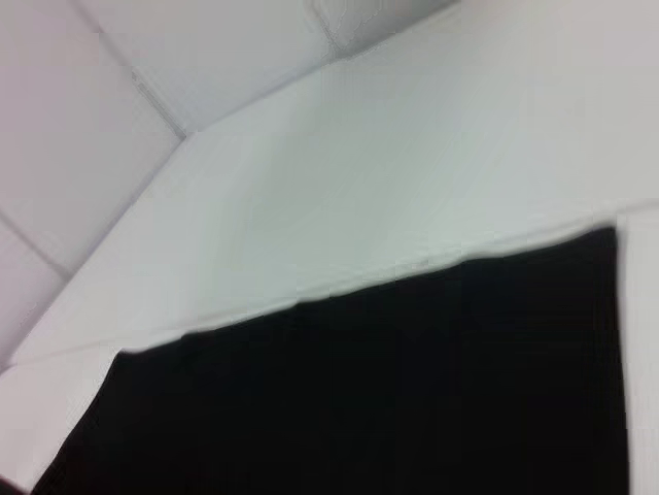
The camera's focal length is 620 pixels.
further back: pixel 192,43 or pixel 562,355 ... Pixel 192,43
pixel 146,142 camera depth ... 1229mm
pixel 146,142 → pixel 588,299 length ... 1023mm
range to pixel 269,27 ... 1091mm
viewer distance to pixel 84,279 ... 1002mm
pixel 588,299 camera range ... 385mm
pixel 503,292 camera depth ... 432mm
